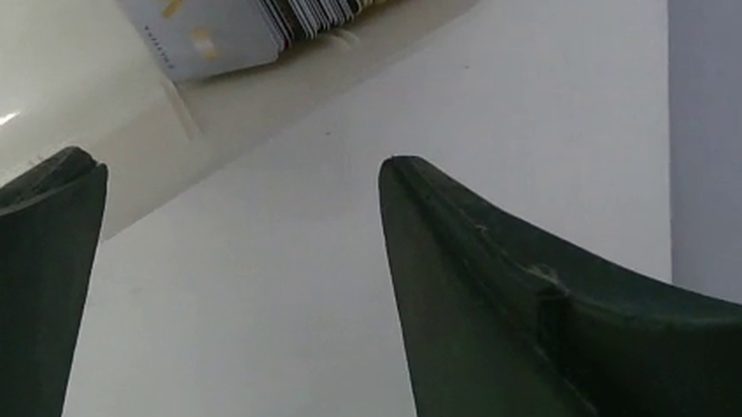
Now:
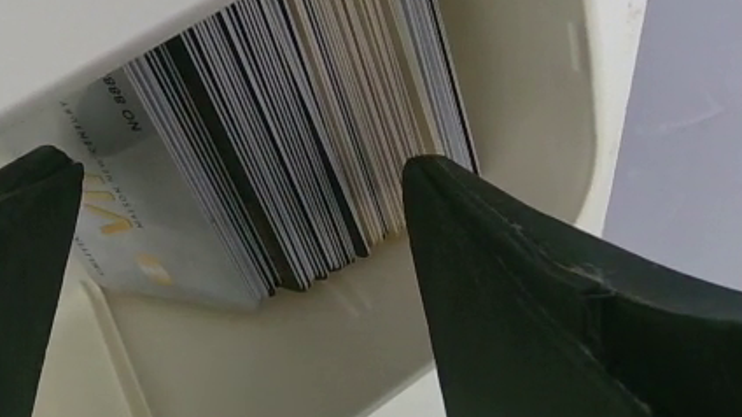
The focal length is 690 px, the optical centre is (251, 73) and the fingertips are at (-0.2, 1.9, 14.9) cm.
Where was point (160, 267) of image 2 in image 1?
[207, 40]
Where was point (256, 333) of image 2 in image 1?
[273, 69]
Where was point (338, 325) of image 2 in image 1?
[335, 57]
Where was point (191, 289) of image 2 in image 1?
[231, 55]
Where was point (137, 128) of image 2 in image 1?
out of view
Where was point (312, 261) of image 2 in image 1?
[315, 15]
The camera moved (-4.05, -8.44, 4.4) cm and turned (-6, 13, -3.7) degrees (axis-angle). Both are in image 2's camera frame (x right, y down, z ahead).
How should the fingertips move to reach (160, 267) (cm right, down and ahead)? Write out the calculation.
Match in image 1: (207, 40)
Lens distortion: small
With the camera's turn undone = (207, 40) rotated by (6, -13, 3.7) degrees = (48, -44)
Shift in y = -44 - 267 = -311 px
Pixels from centre = -44 - 73 = -117 px
Depth = (focal length * move down - pixels from centre * move ahead) / shift = (690 * (-8.44) - (-117) * 4.4) / (-311) = (-5823.6 - (-514.8)) / (-311) = -5308.8 / (-311) = 17.1 cm
Right of the camera = (x - centre x) * depth / focal length = (160 - 251) * 17.1 / 690 = -2.3 cm
Down from the camera = (y - centre y) * depth / focal length = (267 - 73) * 17.1 / 690 = 4.8 cm
From the fingertips = (right, down, depth) - fingertips = (-2.3, 4.8, 17.1) - (-0.2, 1.9, 14.9) = (-2.1, 2.9, 2.2) cm
Is that point where the fingertips would close? no
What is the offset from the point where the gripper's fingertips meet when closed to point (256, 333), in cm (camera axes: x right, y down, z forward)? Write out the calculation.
Match in image 1: (273, 69)
Lens distortion: small
With the camera's turn undone = (273, 69) rotated by (6, -13, 3.7) degrees = (117, -8)
Shift in y = -8 - 333 = -341 px
Pixels from centre = -8 - 73 = -81 px
Depth = (focal length * move down - pixels from centre * move ahead) / shift = (690 * (-8.44) - (-81) * 4.4) / (-341) = (-5823.6 - (-356.4)) / (-341) = -5467.2 / (-341) = 16.0 cm
Right of the camera = (x - centre x) * depth / focal length = (256 - 251) * 16.0 / 690 = 0.1 cm
Down from the camera = (y - centre y) * depth / focal length = (333 - 73) * 16.0 / 690 = 6.0 cm
From the fingertips = (right, down, depth) - fingertips = (0.1, 6.0, 16.0) - (-0.2, 1.9, 14.9) = (0.3, 4.1, 1.1) cm
Is that point where the fingertips would close? no
